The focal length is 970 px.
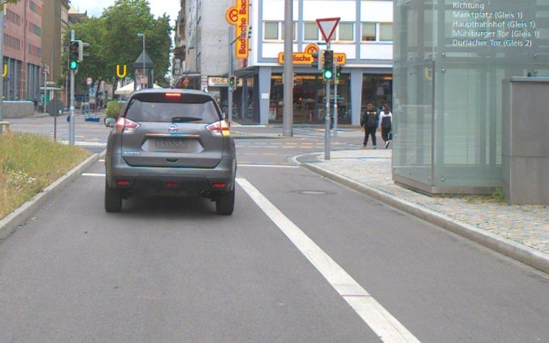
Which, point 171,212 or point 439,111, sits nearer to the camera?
point 171,212

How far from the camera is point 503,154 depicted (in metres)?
16.3

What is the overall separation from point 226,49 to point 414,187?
204 ft

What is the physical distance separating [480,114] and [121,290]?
962 cm

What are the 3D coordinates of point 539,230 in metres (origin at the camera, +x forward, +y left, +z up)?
(12.03, -3.14, -0.65)

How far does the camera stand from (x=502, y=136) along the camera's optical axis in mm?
16298

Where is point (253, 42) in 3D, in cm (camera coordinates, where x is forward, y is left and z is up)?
(6491, 141, 828)

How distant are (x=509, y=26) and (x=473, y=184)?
8.27 ft

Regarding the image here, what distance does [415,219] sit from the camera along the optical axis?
45.9ft

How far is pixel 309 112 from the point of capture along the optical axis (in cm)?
7363

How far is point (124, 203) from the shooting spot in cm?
1317

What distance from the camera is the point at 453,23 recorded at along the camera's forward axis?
52.7 feet

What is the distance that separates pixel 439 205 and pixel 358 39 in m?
51.2

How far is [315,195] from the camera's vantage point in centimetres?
1753

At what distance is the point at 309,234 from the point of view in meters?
11.9

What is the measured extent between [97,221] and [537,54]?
794 centimetres

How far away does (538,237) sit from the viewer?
37.1ft

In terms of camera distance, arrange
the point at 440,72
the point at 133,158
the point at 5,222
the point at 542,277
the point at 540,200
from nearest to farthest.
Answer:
the point at 542,277
the point at 5,222
the point at 133,158
the point at 540,200
the point at 440,72

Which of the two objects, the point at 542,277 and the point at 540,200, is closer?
the point at 542,277

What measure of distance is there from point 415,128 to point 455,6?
234 centimetres

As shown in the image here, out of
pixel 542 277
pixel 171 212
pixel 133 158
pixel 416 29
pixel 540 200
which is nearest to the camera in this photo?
pixel 542 277

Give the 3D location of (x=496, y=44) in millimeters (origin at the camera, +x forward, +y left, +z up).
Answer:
(16149, -3608, 1989)

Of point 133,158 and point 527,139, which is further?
point 527,139
